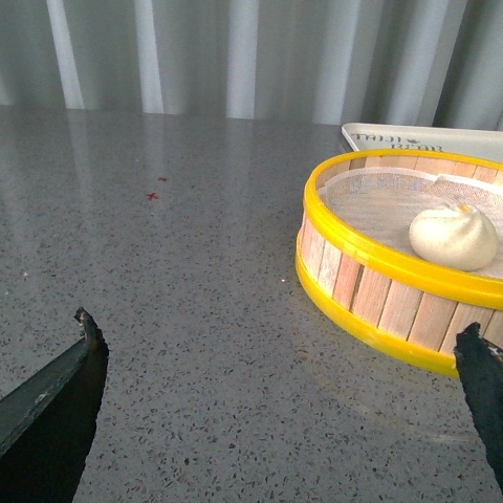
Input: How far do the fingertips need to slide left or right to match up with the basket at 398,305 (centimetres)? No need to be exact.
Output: right 8
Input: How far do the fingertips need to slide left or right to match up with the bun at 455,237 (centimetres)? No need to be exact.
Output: right 13
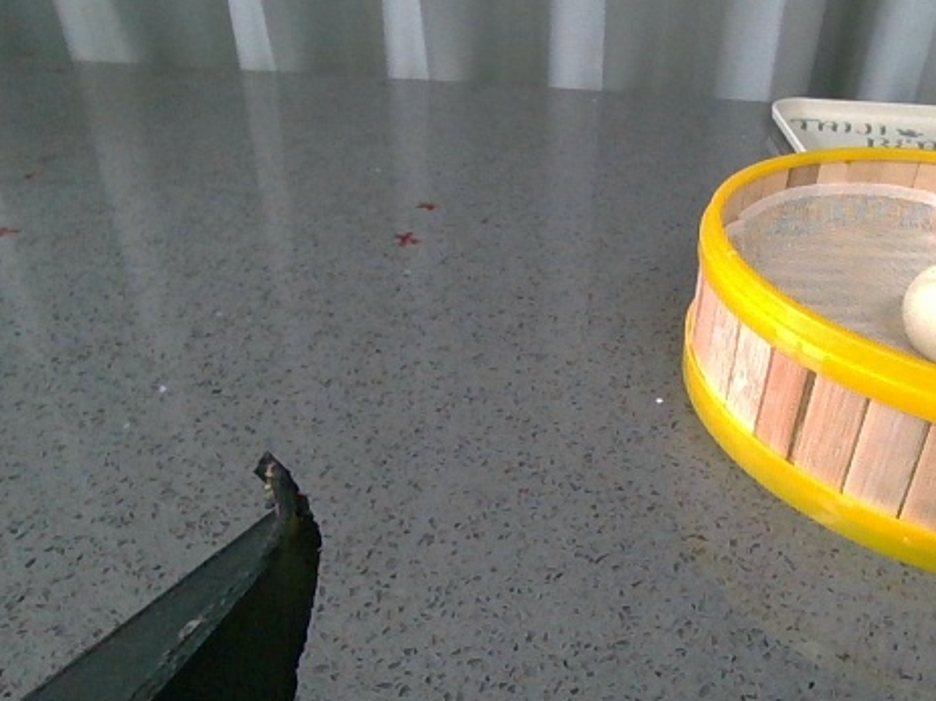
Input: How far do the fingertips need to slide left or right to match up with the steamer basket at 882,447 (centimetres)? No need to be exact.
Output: right 8
